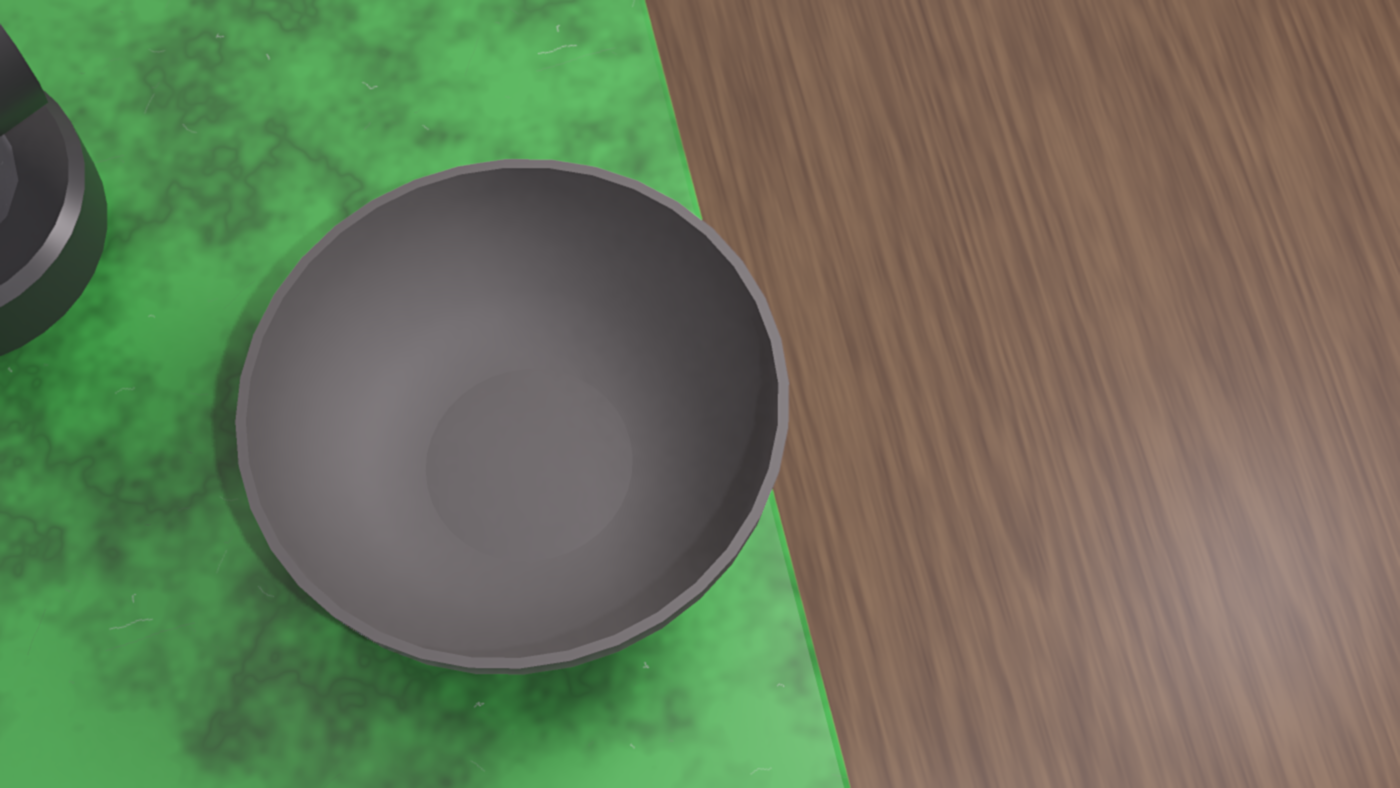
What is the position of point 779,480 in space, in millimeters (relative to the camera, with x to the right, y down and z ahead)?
(55, 60, 1669)

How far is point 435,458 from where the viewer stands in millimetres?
737

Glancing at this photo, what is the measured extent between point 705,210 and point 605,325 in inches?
39.98

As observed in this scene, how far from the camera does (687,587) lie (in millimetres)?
690

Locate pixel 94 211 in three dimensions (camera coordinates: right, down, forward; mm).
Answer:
(-192, -58, 760)

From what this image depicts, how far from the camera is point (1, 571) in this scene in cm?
73.2

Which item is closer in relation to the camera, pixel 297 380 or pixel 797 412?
pixel 297 380

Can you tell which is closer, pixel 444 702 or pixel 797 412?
pixel 444 702

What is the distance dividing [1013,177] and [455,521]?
109.1 cm

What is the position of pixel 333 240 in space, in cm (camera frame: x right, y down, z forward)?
(-11.0, -4.6, 71.5)

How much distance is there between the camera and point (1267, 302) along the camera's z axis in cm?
170.9

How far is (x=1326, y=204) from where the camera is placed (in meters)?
1.738

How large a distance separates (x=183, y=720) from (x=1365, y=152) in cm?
125.5

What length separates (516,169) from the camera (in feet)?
2.372

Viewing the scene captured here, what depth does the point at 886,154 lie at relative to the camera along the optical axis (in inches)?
69.64

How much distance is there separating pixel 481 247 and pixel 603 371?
2.13 inches

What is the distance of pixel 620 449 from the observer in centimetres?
73.6

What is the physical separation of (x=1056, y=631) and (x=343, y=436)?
964 mm

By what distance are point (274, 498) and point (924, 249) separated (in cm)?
108.6

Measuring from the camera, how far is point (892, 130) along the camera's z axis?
1.777 metres
